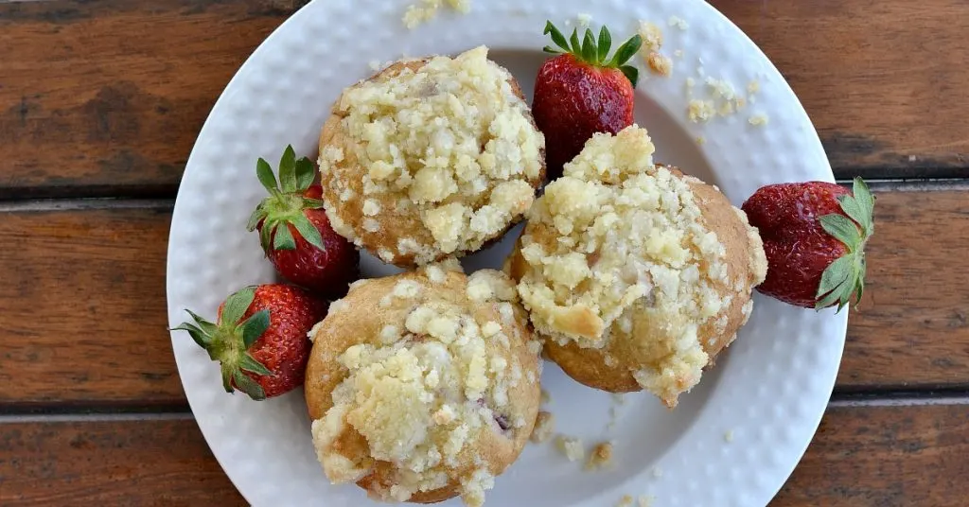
the red strawberry seen at [582, 93] width across	3 cm
the muffin seen at [636, 269] width across	8 cm
the red strawberry seen at [582, 93] max extent	5 cm
the green strawberry stem seen at [855, 243] major axis length	4 cm
distance camera to the muffin seen at [636, 269]	29 cm
the strawberry leaf seen at [860, 206] overall length	2 cm
